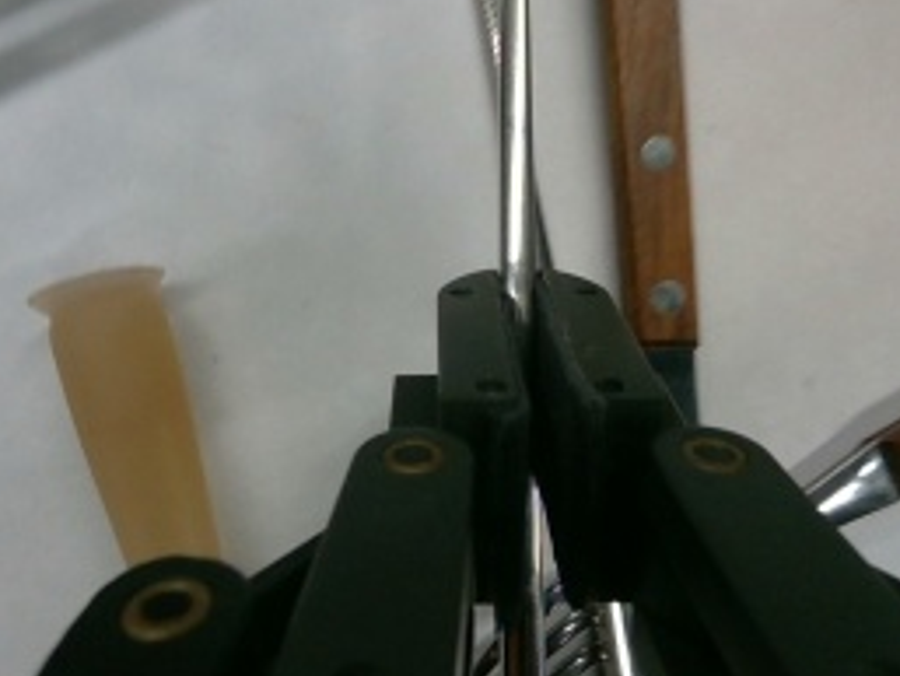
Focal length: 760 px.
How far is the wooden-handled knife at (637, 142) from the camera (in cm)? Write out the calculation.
True span ≈ 1.4 cm
Edges: (609, 144), (683, 139)
Span in pixels = √((683 - 609)² + (144 - 139)²) = 74 px
Distance from the camera = focal length · true span / span in pixels = 760 · 1.4 / 74 = 14.4 cm
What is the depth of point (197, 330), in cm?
13.5
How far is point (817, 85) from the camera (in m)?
0.17
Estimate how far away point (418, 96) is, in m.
0.15
